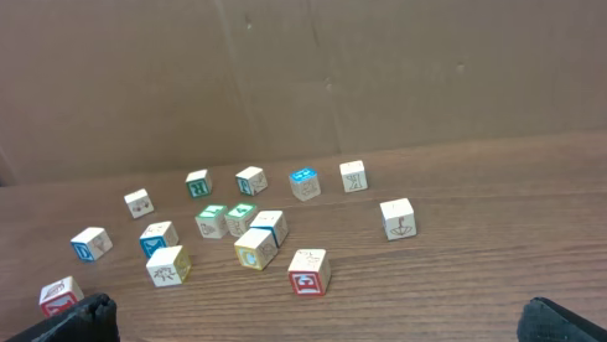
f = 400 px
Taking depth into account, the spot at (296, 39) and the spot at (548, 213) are 40.6cm apart.
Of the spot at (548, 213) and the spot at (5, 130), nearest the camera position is the spot at (548, 213).
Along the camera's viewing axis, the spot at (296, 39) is 59.5cm out.
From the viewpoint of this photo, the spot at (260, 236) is 42.9cm away.
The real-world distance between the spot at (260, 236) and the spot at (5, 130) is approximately 78.6cm.
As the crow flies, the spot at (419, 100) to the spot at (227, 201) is 31.8cm.
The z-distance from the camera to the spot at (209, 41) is 63.7cm.
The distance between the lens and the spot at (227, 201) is 59.3cm.
